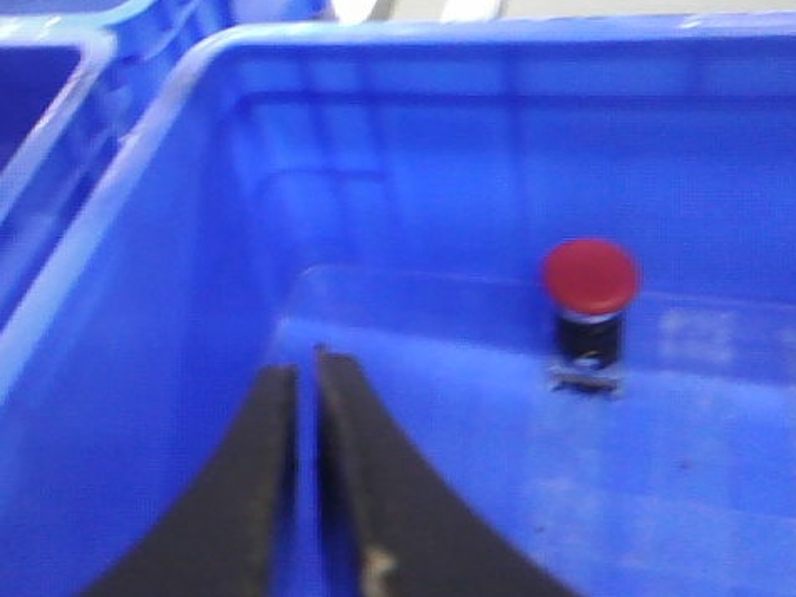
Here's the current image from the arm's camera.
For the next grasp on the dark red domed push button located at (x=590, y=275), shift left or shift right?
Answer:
right
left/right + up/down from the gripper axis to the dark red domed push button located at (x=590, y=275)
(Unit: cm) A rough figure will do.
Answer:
12 cm to the right; 8 cm down
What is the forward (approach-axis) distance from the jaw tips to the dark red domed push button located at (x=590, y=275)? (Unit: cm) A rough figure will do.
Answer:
about 21 cm
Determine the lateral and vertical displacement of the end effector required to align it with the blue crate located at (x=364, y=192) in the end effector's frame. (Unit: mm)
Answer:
34 mm to the right; 76 mm down
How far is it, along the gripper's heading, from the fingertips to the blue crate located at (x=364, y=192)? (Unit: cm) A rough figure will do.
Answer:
about 30 cm
